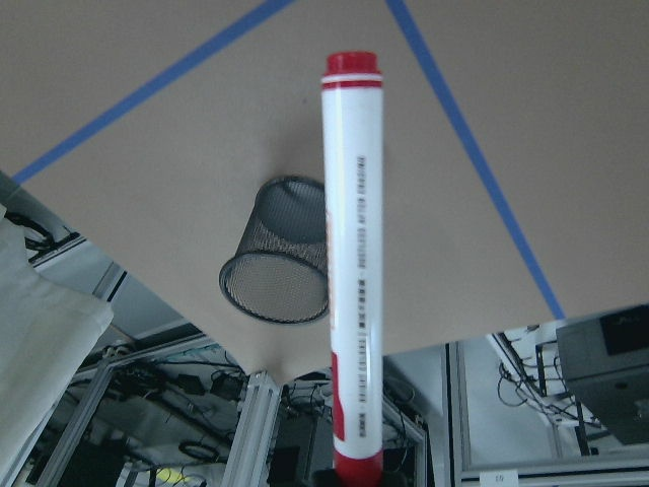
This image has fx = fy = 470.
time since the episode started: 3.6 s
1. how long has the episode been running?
it's been running for 3.6 s.
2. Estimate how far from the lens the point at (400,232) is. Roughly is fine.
44 cm
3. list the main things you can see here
marker, mesh cup, tabletop, blue lines, metal frame, cables
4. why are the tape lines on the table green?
they're actually blue, not green.
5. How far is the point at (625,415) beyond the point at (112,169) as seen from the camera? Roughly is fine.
105 cm
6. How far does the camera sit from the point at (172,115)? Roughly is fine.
38 cm
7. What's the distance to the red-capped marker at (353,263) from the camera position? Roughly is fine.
12 cm
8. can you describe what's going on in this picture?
a white and red marker is held up close to the camera above a tan tabletop with blue lines on it. a black mesh cup lies on its side on the table behind the marker. around the table's edge there are metal frame bars, cables and some dark equipment, plus a white cloth-like thing on the left.
